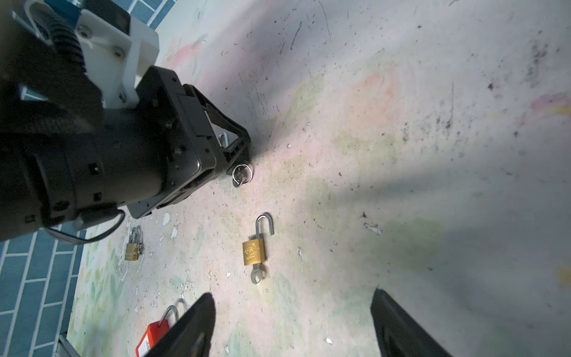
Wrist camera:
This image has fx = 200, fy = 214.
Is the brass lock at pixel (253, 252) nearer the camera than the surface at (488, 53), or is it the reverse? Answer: The surface at (488, 53).
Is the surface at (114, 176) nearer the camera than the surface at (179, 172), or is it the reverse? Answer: The surface at (114, 176).
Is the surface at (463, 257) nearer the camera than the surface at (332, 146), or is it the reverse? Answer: The surface at (463, 257).
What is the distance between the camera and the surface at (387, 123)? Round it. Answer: 0.14 m.
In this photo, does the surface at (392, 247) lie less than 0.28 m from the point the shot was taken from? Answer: Yep.
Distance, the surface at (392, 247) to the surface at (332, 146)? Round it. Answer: 0.08 m.
